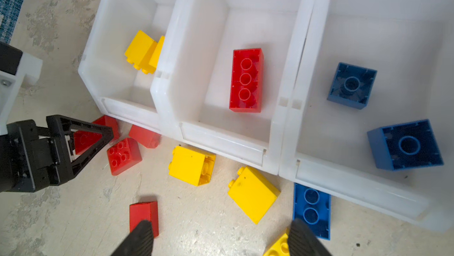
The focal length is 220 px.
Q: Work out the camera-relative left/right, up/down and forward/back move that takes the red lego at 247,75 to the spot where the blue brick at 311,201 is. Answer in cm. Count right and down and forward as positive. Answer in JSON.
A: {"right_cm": 6, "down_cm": 12, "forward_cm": -4}
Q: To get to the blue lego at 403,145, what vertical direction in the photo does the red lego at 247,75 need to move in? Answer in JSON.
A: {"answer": "down"}
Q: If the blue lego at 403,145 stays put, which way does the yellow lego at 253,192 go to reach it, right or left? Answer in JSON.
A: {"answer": "right"}
